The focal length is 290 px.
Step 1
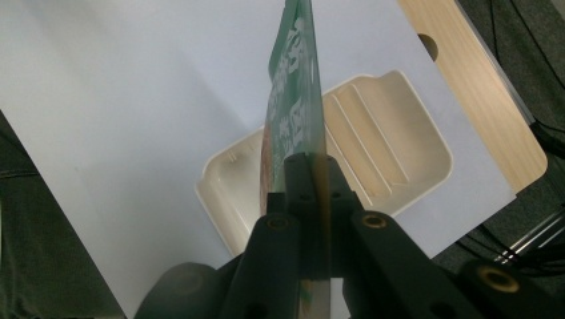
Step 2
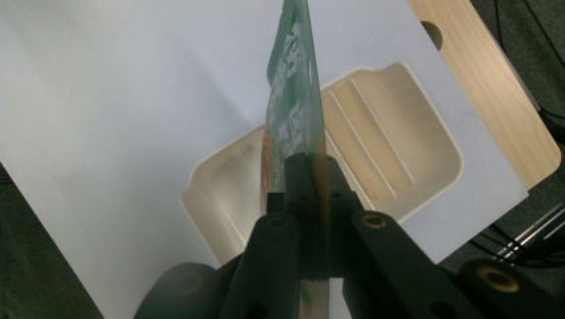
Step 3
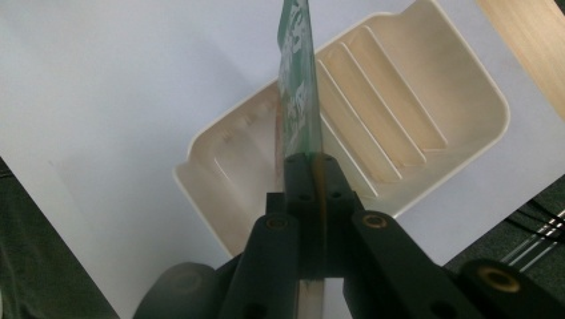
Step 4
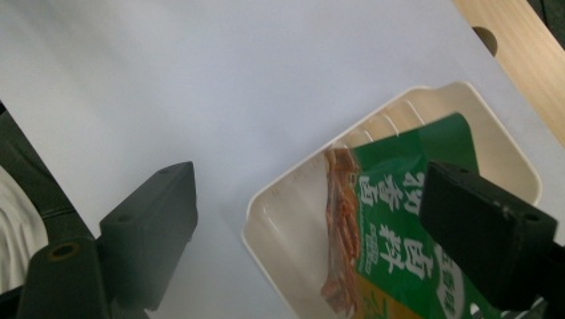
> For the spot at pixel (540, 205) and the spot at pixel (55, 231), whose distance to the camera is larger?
spot at pixel (55, 231)
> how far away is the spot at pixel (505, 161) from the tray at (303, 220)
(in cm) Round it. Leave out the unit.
20
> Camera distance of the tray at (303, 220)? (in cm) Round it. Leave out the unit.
32
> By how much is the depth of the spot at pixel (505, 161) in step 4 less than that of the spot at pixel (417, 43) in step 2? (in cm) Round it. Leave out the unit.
10
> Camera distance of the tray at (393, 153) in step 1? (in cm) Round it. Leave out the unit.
33
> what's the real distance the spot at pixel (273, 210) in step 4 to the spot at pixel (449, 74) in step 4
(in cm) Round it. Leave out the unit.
26
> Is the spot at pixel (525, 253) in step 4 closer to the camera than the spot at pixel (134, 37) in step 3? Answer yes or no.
yes
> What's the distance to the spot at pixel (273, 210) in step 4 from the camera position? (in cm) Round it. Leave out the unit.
32
